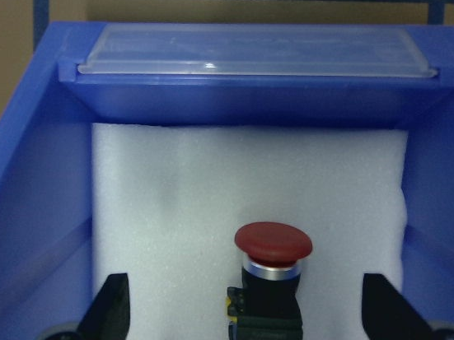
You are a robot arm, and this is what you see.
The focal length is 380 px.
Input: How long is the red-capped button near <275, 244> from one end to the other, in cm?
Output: Looks like 4 cm.
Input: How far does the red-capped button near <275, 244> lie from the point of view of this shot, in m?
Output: Roughly 0.18 m.
